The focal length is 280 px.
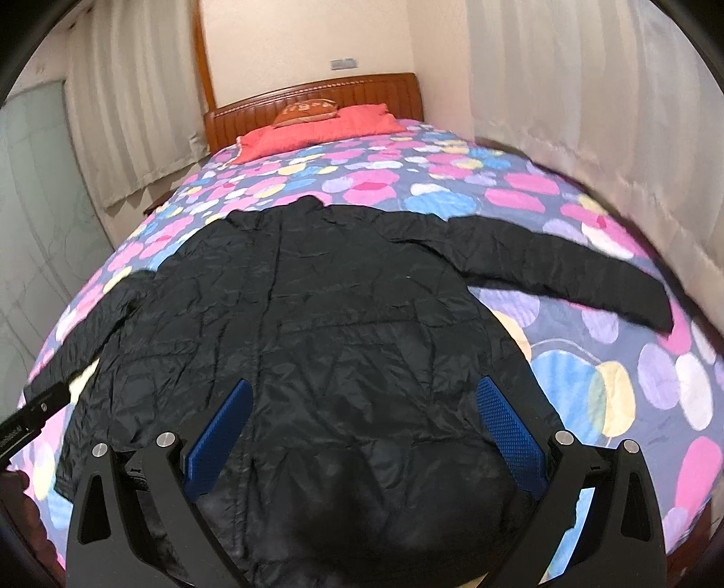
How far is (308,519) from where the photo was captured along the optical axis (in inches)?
5.04

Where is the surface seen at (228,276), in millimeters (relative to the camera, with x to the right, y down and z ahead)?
(-194, -40, 357)

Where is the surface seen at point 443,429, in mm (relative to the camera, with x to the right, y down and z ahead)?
(54, 88, 178)

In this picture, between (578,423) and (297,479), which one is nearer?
(297,479)

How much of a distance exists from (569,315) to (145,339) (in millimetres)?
513

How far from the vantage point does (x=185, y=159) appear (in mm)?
1457

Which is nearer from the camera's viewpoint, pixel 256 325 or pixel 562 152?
pixel 256 325

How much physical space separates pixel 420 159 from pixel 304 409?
787 mm

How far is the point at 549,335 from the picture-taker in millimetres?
251

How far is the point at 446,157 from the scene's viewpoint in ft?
2.51

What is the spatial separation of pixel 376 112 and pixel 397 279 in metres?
1.42

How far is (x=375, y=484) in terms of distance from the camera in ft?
0.49

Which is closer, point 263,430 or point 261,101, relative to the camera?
point 263,430

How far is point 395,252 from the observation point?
34.3cm

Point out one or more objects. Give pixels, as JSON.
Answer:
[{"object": "curtain", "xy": [611, 113]}]

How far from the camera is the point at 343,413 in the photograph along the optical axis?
0.19 meters

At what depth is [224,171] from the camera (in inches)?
43.91

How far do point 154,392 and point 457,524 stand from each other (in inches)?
11.20
